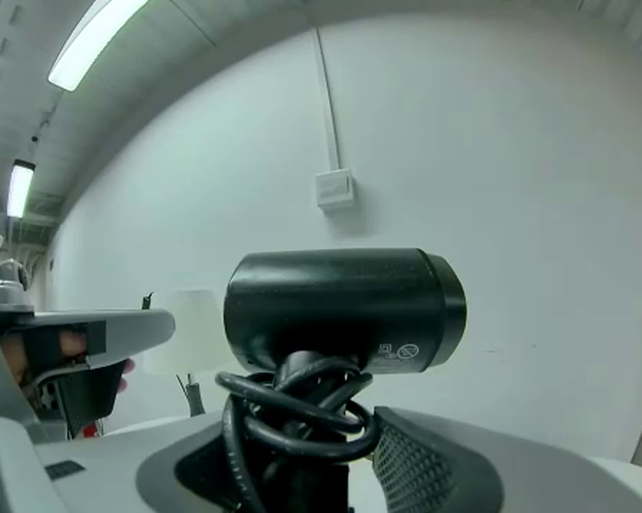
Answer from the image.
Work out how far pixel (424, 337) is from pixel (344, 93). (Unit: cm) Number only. 70.6
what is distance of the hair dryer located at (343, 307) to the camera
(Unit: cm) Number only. 9.8
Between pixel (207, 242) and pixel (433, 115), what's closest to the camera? pixel (433, 115)
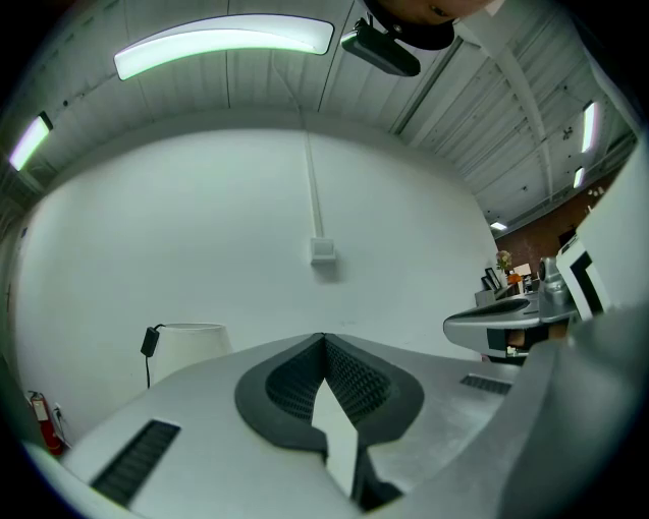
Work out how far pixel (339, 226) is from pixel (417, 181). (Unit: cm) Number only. 80.8
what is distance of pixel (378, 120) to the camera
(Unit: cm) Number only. 111.2
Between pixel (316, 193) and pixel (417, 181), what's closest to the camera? pixel (316, 193)
